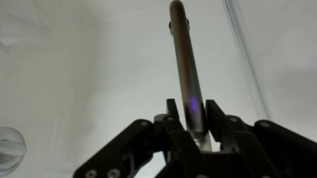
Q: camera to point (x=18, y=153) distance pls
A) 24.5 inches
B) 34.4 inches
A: A
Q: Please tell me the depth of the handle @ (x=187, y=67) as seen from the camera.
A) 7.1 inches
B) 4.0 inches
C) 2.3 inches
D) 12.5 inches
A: A
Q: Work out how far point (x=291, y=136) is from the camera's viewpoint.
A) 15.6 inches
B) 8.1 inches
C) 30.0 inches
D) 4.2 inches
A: D
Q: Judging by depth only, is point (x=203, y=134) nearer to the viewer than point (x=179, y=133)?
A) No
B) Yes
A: A
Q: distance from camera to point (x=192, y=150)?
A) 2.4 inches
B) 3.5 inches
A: B
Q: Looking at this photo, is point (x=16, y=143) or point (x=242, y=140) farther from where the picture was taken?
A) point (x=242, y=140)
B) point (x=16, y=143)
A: B
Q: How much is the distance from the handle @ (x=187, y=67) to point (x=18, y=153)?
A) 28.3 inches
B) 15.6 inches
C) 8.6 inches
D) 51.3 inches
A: A
